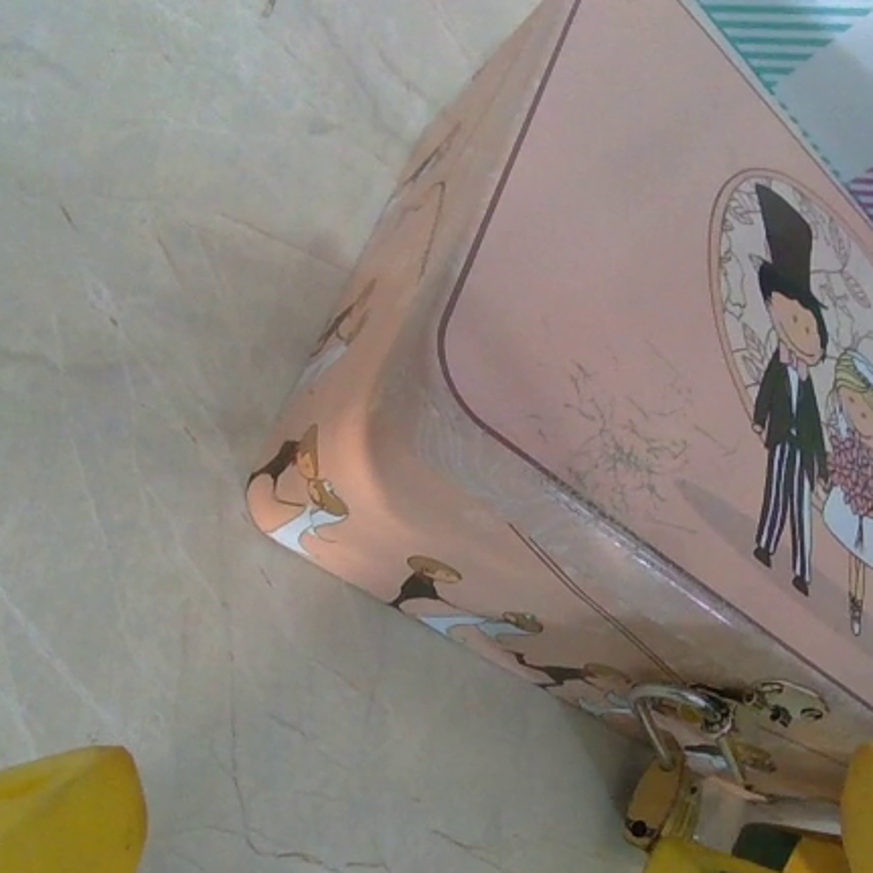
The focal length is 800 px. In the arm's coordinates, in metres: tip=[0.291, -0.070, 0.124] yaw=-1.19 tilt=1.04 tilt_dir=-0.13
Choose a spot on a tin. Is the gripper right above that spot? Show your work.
Tin: at (659, 406)
Spot straight below the gripper: (169, 806)
Gap right in the picture: about 0.061 m
Gap up in the picture: about 0.079 m
Picture right, in the arm's axes = (cos(yaw), sin(yaw)) = (cos(-1.19), sin(-1.19)) = (0.372, -0.928)
Picture up, in the arm's axes = (-sin(yaw), cos(yaw)) = (0.928, 0.372)
Move = gap right * picture right + gap up * picture up = 0.061 * (0.372, -0.928) + 0.079 * (0.928, 0.372) = (0.096, -0.027) m
Goal = tip + move = (0.291, -0.070) + (0.096, -0.027) = (0.387, -0.097) m
Distance to move = sqrt(0.096^2 + (-0.027)^2) = 0.100 m
Lined up (within 0.02 m)? 0.100 >= 0.02, so no
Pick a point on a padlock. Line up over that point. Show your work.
Padlock: at (665, 795)
Spot straight below the gripper: (169, 806)
Gap right in the picture: about 0.137 m
Gap up in the picture: about 0.003 m
Picture right, in the arm's axes = (cos(yaw), sin(yaw)) = (cos(-1.19), sin(-1.19)) = (0.372, -0.928)
Picture up, in the arm's axes = (-sin(yaw), cos(yaw)) = (0.928, 0.372)
Move = gap right * picture right + gap up * picture up = 0.137 * (0.372, -0.928) + 0.003 * (0.928, 0.372) = (0.054, -0.126) m
Goal = tip + move = (0.291, -0.070) + (0.054, -0.126) = (0.345, -0.196) m
Distance to move = sqrt(0.054^2 + (-0.126)^2) = 0.137 m
Lined up already (within 0.02 m)? 0.137 >= 0.02, so no
